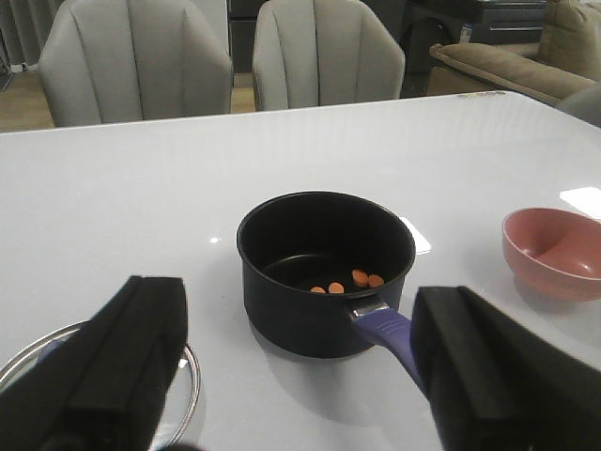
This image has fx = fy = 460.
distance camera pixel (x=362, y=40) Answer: approximately 1410 millimetres
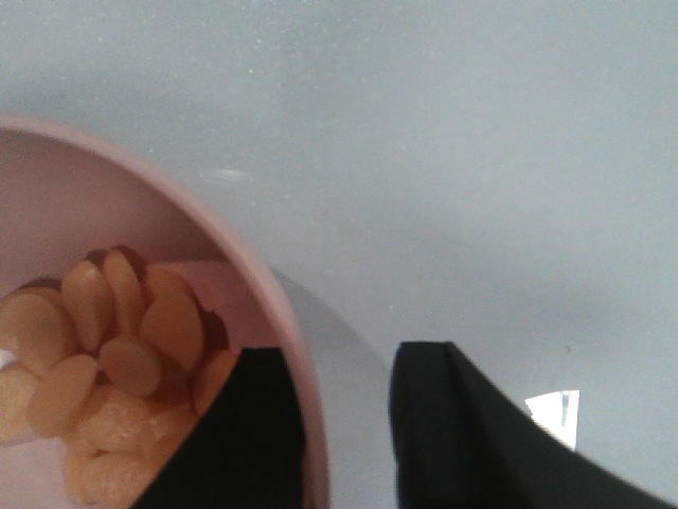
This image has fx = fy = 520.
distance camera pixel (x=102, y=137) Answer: approximately 160 millimetres
